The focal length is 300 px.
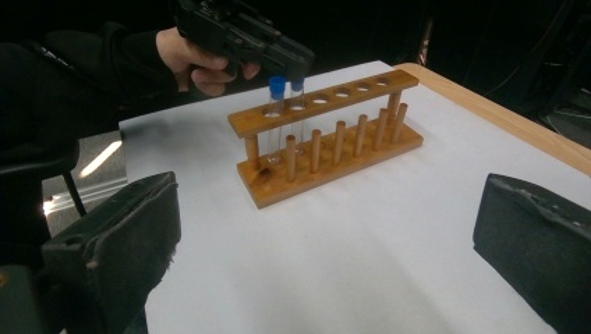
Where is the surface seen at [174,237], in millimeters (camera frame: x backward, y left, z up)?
(-84, 34, -20)

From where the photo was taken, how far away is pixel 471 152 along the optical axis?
1.317 feet

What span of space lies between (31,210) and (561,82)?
5.907 feet

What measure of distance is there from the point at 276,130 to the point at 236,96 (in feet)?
0.76

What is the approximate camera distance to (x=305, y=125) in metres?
0.45

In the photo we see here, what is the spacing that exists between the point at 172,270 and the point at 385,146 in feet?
0.92

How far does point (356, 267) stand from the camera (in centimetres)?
27.8

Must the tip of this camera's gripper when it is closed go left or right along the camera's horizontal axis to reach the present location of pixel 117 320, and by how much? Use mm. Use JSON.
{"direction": "left", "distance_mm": 45}

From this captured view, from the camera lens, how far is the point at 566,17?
1.13 metres

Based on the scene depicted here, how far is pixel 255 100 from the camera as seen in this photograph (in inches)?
20.06

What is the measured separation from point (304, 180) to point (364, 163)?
0.08m

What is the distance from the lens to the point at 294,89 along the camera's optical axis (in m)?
0.31

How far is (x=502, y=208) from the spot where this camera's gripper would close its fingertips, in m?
0.06

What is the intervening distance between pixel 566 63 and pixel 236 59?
1650 millimetres

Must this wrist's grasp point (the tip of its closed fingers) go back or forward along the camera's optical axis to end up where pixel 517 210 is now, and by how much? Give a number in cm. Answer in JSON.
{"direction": "back", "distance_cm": 4.0}

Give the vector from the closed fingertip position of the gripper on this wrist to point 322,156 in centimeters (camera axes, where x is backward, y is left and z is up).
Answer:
(-26.1, -2.5, 1.9)

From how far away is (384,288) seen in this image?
262 mm

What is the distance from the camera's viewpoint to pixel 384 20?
1.43 m

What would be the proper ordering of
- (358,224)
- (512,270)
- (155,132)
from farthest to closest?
(155,132) → (358,224) → (512,270)

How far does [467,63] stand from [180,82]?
1.43 m

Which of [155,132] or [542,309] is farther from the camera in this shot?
[155,132]

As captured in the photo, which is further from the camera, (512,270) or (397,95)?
(397,95)

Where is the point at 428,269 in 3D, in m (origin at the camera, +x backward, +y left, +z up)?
(-0.275, -0.122, -0.094)

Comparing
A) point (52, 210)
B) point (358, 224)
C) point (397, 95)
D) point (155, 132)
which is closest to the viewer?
point (358, 224)

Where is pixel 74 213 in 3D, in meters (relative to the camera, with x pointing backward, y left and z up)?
(-1.166, 0.855, -0.183)

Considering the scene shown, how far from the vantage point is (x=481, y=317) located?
0.24 metres

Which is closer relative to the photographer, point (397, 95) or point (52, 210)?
point (397, 95)
